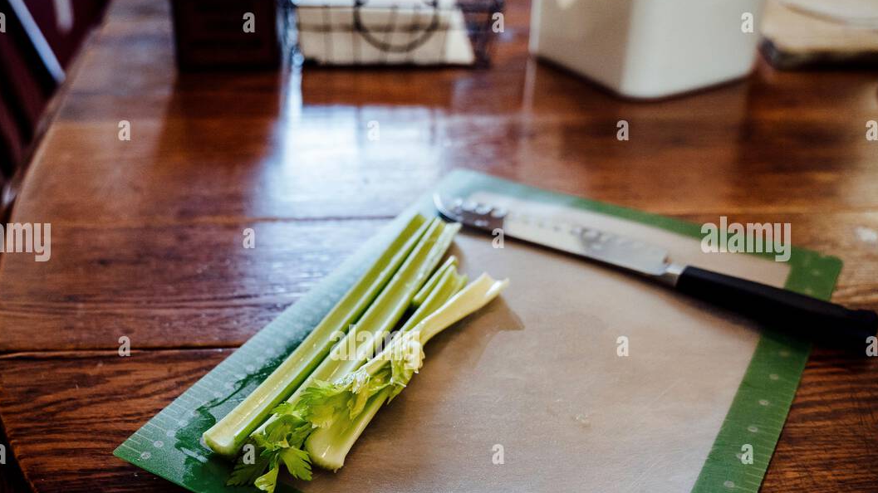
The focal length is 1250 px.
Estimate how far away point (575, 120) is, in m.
1.01
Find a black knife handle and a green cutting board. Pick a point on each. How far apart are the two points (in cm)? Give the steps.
Black knife handle: pixel (781, 309), depth ~ 75.1 cm
Green cutting board: pixel (537, 435), depth ~ 68.7 cm
Difference across the image ~ 17.1 cm
Depth difference = 75.1 - 68.7 = 6.4 cm
Total distance = sqrt(difference across the image**2 + depth difference**2) = sqrt(17.1**2 + 6.4**2) = 18.3 cm
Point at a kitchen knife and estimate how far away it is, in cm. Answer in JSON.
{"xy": [674, 275], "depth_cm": 78.6}
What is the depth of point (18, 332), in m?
0.76
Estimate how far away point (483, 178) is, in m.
0.91
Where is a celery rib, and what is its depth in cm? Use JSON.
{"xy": [314, 344], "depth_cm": 72.9}
